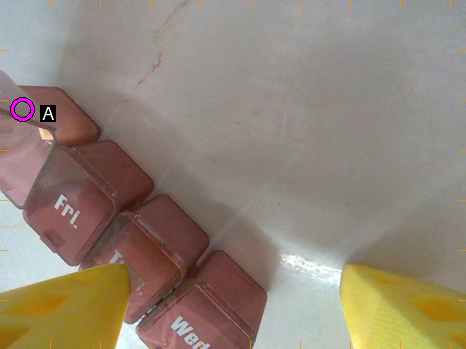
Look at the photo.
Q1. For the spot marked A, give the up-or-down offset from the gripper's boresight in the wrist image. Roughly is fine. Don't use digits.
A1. Up by five centimetres

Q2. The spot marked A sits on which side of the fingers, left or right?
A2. Left

